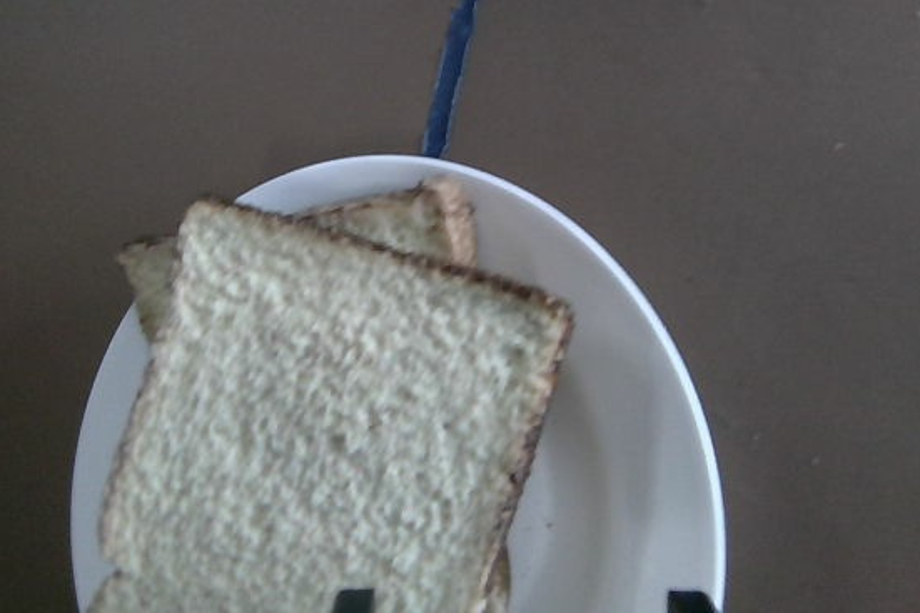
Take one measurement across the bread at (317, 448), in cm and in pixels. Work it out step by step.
Real size ≈ 11.2 cm
Endpoints: (138, 399), (515, 504)
Size in pixels = √((515 - 138)² + (504 - 399)²) = 391 px
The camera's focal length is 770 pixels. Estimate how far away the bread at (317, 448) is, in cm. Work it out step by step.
Distance from the camera = focal length · real size / size in pixels = 770 · 11.2 / 391 = 22.1 cm
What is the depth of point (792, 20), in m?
0.23
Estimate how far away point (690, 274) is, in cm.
22.7
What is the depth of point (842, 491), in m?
0.20
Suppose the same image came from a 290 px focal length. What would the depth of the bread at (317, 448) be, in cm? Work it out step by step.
Distance from the camera = focal length · real size / size in pixels = 290 · 11.2 / 391 = 8.3 cm
